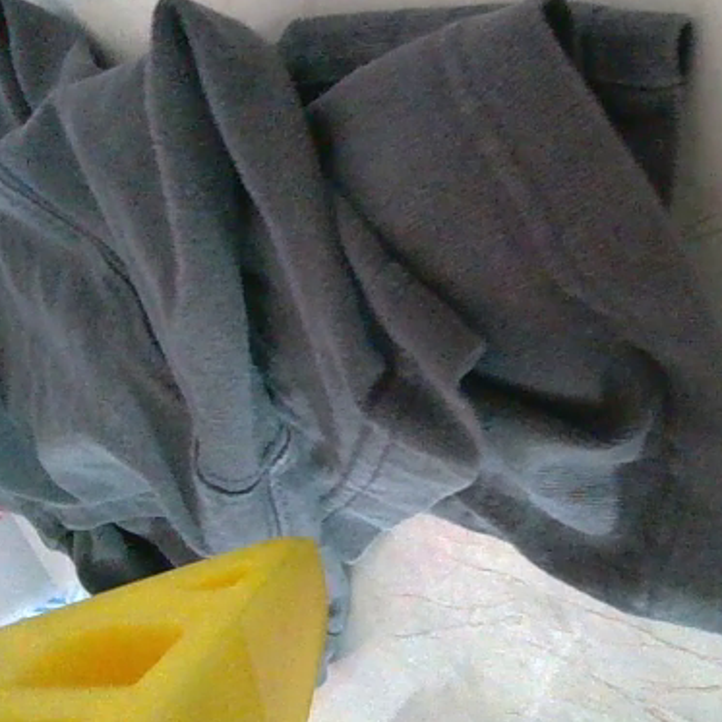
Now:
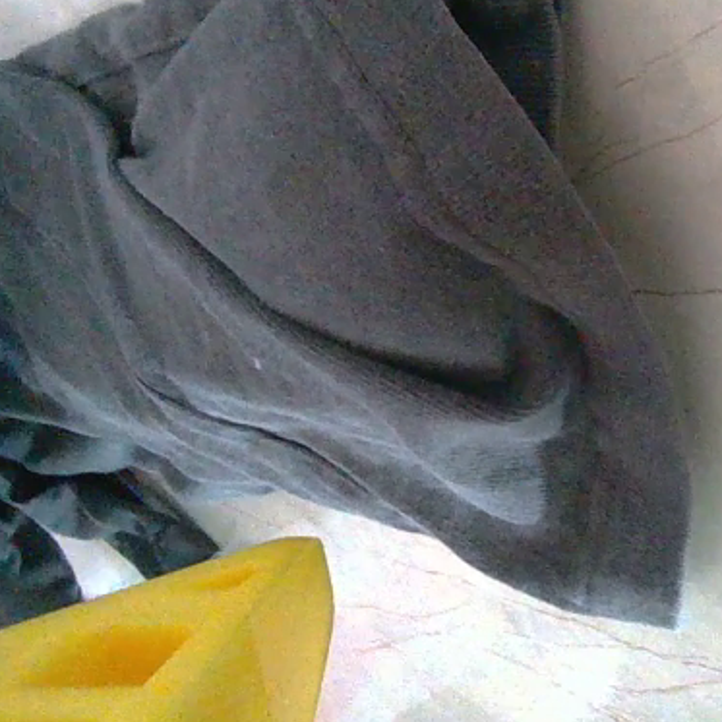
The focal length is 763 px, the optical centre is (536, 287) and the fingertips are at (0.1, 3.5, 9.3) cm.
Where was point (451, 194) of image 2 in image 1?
[583, 258]
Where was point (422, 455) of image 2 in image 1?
[517, 471]
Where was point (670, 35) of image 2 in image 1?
out of view
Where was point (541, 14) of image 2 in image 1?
[669, 109]
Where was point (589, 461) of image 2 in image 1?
[661, 484]
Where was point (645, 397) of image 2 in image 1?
out of view
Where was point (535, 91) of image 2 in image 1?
[652, 170]
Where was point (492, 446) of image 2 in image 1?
[578, 466]
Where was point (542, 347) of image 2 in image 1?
[636, 386]
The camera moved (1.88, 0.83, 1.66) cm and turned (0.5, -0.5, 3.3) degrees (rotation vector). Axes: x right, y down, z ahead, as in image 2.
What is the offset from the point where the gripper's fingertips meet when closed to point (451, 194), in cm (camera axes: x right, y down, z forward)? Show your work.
Same point in image 1: (583, 258)
Lens distortion: small
Corrected for the turn = (583, 258) rotated by (-0.5, 0.5, -3.3) degrees = (588, 262)
Shift in x = 588 - 451 = 137 px
Pixels from centre = 588 - 536 = 52 px
Depth = (focal length × move right - pixels from centre × move ahead) / shift = (763 × 1.88 - 52 × 1.66) / 137 = (1434.44 - 86.32) / 137 = 1348.12 / 137 = 9.8 cm
Right of the camera = (x - centre x) × depth / focal length = (451 - 536) × 9.8 / 763 = -1.1 cm
Down from the camera = (y - centre y) × depth / focal length = (194 - 287) × 9.8 / 763 = -1.2 cm
From the fingertips = (right, down, depth) - fingertips = (-1.1, -1.2, 9.8) - (0.1, 3.5, 9.3) = (-1.2, -4.7, 0.5) cm
Between the fingers? no
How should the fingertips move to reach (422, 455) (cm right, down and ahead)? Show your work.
Same point in image 1: (517, 471)
Lens distortion: small
Corrected for the turn = (517, 471) rotated by (-0.5, 0.5, -3.3) degrees = (534, 479)
Shift in x = 534 - 422 = 112 px
Pixels from centre = 534 - 536 = -2 px
Depth = (focal length × move right - pixels from centre × move ahead) / shift = (763 × 1.88 - (-2) × 1.66) / 112 = (1434.44 - (-3.32)) / 112 = 1437.76 / 112 = 12.8 cm
Right of the camera = (x - centre x) × depth / focal length = (422 - 536) × 12.8 / 763 = -1.9 cm
Down from the camera = (y - centre y) × depth / focal length = (455 - 287) × 12.8 / 763 = 2.8 cm
From the fingertips = (right, down, depth) - fingertips = (-1.9, 2.8, 12.8) - (0.1, 3.5, 9.3) = (-2.0, -0.7, 3.5) cm
Between the fingers? no
